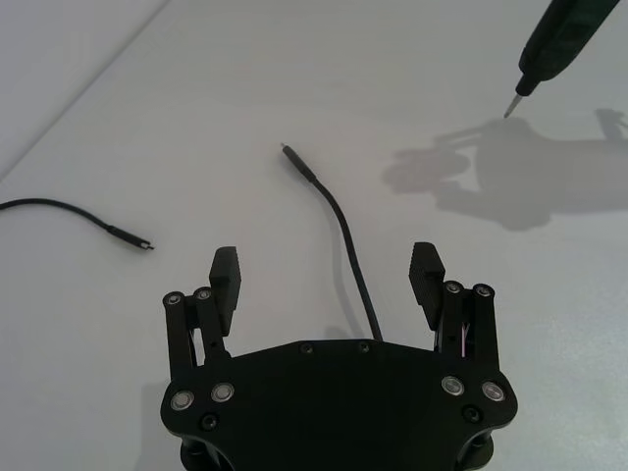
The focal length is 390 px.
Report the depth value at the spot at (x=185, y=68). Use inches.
15.0 inches.
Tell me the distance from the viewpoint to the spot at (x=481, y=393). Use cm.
10.0 centimetres.
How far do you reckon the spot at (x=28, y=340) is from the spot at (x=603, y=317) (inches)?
13.9 inches.
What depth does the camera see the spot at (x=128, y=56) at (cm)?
40.7 centimetres.
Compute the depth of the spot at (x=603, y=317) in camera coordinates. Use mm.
212 millimetres.
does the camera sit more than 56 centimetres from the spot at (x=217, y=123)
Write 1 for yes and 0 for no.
0
